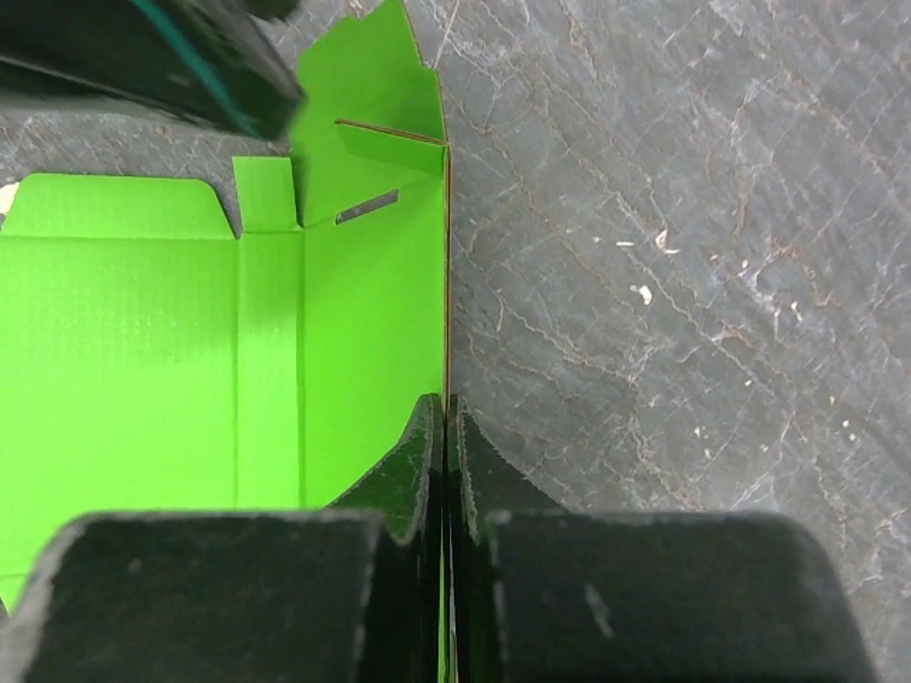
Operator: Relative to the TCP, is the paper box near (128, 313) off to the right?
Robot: No.
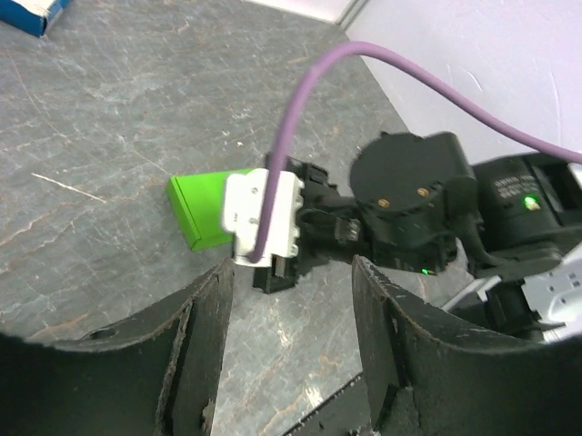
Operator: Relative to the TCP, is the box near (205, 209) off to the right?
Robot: No.
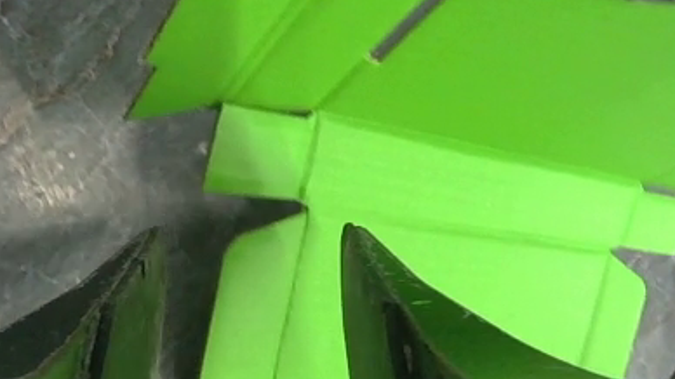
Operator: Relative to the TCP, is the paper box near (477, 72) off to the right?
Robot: Yes.
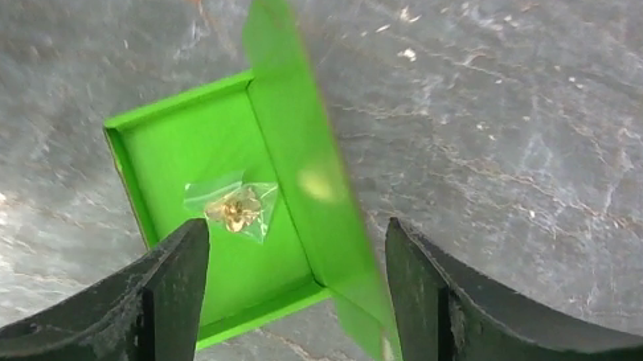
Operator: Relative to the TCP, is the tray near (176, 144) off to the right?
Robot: No.
